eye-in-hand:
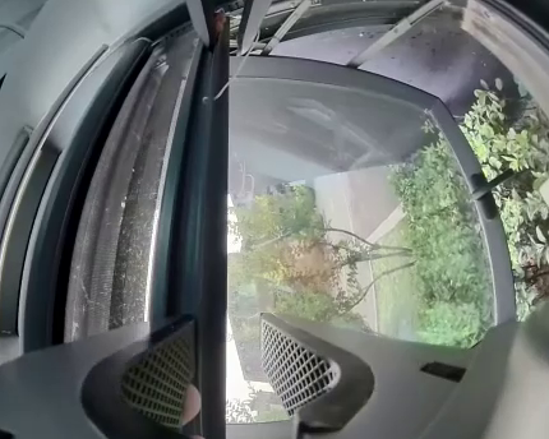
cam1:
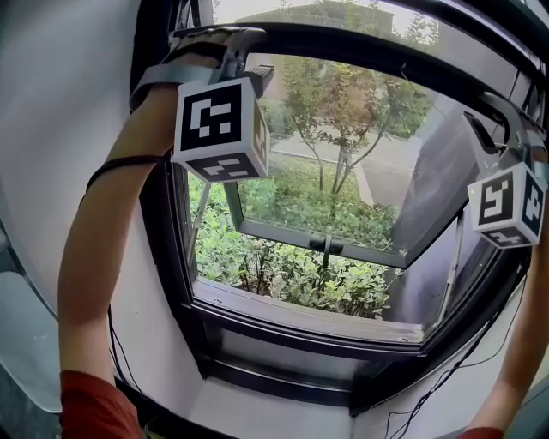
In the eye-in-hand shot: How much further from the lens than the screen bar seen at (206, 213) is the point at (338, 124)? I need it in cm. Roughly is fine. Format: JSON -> {"value_cm": 45}
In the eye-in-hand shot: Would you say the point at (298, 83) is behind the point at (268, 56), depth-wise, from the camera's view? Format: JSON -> {"value": true}
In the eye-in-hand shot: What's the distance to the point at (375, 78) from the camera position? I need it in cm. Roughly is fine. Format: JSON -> {"value_cm": 43}
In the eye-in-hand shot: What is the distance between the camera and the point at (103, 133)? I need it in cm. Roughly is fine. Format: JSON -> {"value_cm": 18}
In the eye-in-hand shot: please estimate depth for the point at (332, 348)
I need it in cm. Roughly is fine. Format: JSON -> {"value_cm": 7}
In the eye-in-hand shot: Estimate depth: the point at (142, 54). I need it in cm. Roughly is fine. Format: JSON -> {"value_cm": 25}
